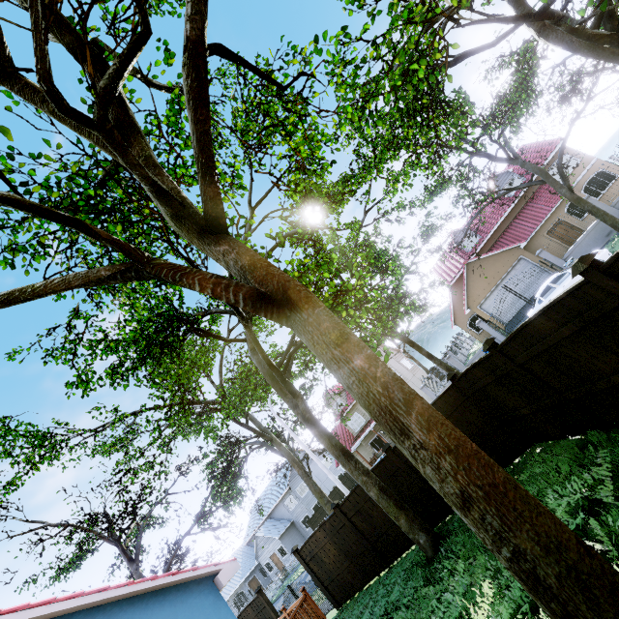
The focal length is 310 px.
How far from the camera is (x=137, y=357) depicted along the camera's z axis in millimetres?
10773

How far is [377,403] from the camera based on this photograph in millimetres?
2627

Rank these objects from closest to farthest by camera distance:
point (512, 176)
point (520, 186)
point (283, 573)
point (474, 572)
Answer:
1. point (474, 572)
2. point (520, 186)
3. point (512, 176)
4. point (283, 573)

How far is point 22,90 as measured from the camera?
13.6ft

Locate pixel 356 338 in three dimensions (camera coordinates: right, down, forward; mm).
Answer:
(451, 274, 2975)

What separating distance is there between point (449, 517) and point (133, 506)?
56.8 ft

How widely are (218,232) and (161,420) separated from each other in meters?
17.8

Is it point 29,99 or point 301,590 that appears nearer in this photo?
point 29,99

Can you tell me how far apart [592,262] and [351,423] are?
3258cm

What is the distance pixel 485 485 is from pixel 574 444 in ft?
21.5

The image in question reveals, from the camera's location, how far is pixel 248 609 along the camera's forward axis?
1466 cm

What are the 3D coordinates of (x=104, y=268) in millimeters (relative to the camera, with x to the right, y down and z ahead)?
(-2348, -472, 3553)

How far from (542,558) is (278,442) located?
30.6 meters

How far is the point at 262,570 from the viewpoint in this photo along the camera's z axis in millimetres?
42906

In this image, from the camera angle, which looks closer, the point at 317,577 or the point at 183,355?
the point at 183,355

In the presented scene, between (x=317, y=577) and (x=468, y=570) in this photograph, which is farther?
(x=317, y=577)

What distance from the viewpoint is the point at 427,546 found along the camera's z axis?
27.2 ft

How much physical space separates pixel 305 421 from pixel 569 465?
22.3 ft

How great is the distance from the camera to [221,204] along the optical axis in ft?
12.1

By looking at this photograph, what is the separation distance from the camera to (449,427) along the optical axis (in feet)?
8.19

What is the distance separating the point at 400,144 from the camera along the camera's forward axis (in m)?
9.94

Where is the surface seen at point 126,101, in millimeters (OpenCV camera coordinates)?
(-2697, -3067, 4555)

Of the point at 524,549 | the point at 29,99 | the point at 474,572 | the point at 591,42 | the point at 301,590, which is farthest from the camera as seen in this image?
the point at 301,590
